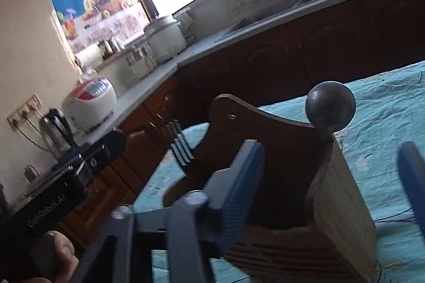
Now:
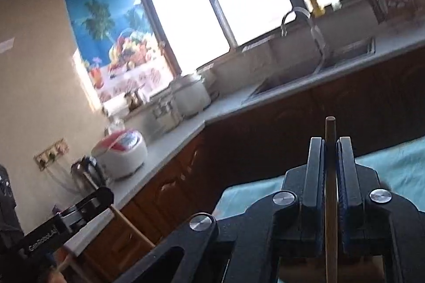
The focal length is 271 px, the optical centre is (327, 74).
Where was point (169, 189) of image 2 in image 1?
[137, 138]
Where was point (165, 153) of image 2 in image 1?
[133, 99]
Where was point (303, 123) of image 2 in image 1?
[278, 62]
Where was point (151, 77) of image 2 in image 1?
[127, 25]
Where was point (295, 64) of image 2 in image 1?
[274, 3]
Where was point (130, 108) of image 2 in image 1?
[104, 57]
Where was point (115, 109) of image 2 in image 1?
[87, 59]
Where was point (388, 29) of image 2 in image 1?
out of view
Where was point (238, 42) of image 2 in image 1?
out of view
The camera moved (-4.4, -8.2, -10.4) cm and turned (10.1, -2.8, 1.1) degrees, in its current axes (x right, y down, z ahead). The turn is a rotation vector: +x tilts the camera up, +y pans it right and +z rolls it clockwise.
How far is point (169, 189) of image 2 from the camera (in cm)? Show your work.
Same point in image 1: (137, 138)
Lens distortion: too large to triangulate
Depth ≈ 107.0 cm
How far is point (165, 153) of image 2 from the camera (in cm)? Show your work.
Same point in image 1: (133, 99)
Lens distortion: too large to triangulate
Depth ≈ 118.6 cm
